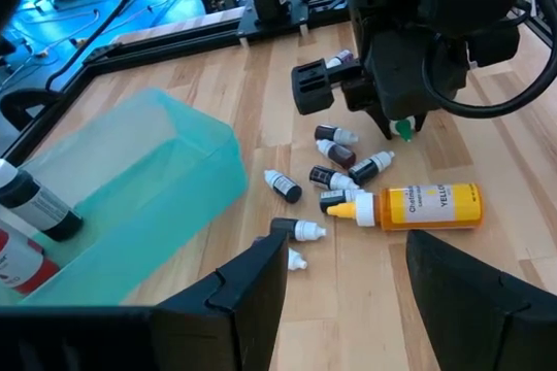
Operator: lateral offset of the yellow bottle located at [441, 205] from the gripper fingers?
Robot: Estimate: 8.1 cm right.
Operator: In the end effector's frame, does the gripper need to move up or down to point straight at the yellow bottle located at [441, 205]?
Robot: It's down in the gripper's frame.
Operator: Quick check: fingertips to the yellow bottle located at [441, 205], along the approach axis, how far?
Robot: 13.3 cm or so.
